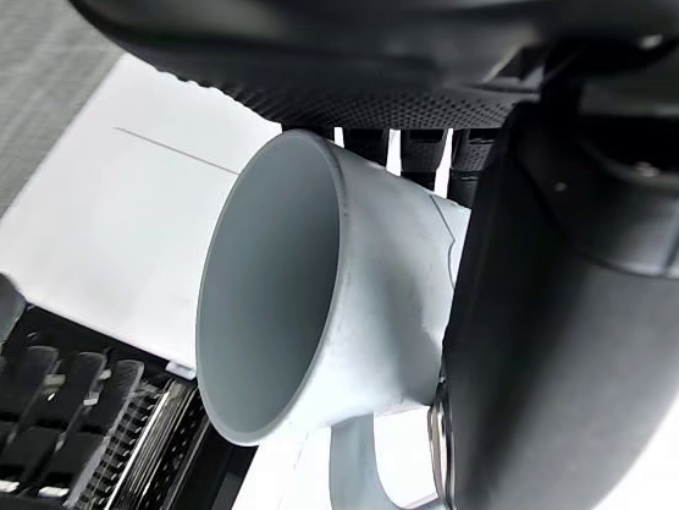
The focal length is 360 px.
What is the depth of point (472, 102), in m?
0.07
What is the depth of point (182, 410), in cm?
69.4
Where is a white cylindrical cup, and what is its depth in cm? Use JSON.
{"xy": [362, 351], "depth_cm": 7.7}
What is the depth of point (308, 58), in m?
0.05
